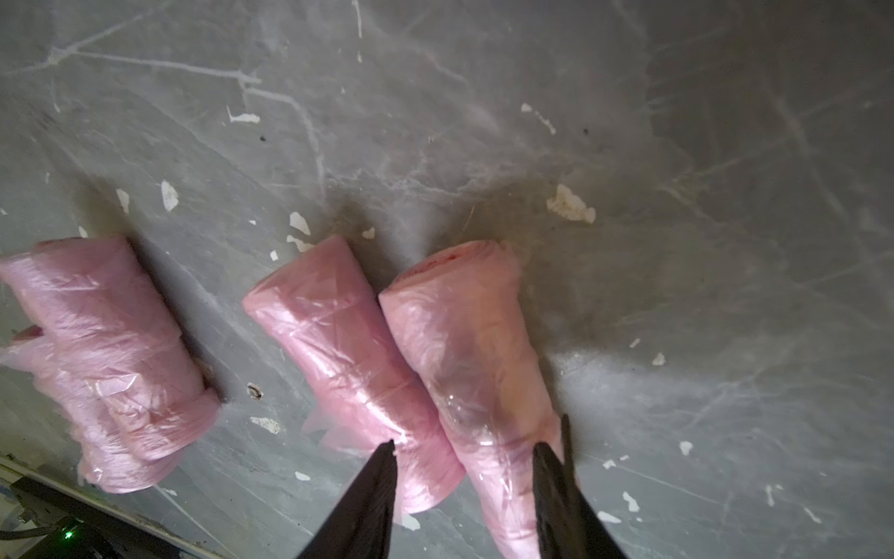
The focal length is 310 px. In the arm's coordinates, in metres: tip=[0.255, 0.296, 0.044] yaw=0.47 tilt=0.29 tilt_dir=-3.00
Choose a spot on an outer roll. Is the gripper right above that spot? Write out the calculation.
Outer roll: pixel (465, 348)
Going straight down, the gripper lands at: (465, 438)
Offset right in the picture ≈ 0.000 m
Offset up in the picture ≈ 0.030 m
Picture right, in the arm's axes = (cos(yaw), sin(yaw)) = (cos(0.47), sin(0.47)) = (0.892, 0.453)
Picture up, in the arm's axes = (-sin(yaw), cos(yaw)) = (-0.453, 0.892)
Move = offset right · picture right + offset up · picture up = 0.000 · (0.892, 0.453) + 0.030 · (-0.453, 0.892) = (-0.014, 0.027) m
Target = tip + move = (0.255, 0.296) + (-0.014, 0.027) = (0.241, 0.323) m
Length of the move = √((-0.014)² + 0.027²) = 0.030 m
Lined up (within 0.02 m)? 0.030 ≥ 0.02, so no
